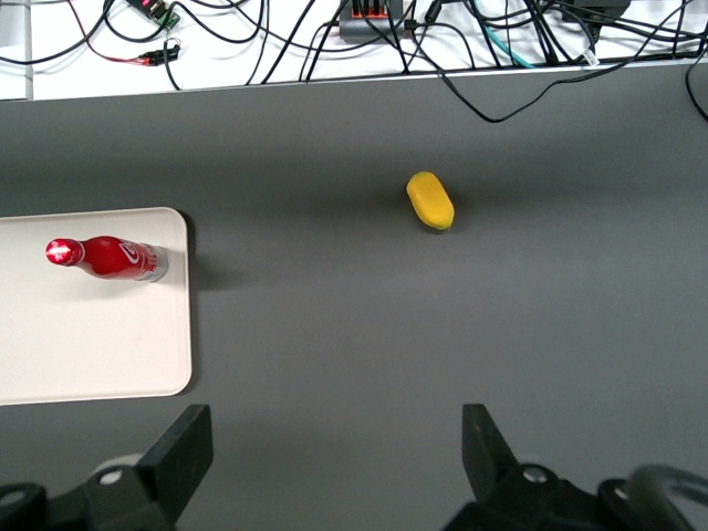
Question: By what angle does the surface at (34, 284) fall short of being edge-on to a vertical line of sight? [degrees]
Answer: 90

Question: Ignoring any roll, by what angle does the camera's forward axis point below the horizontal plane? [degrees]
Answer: 86

